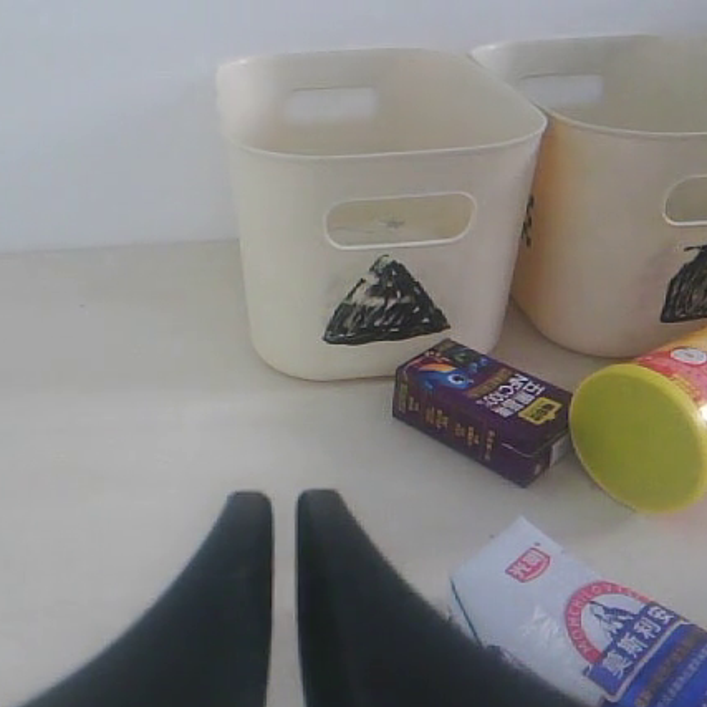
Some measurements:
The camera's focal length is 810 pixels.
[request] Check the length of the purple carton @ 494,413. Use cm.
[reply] 9.4 centimeters
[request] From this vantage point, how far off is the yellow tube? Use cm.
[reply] 34.3 centimeters
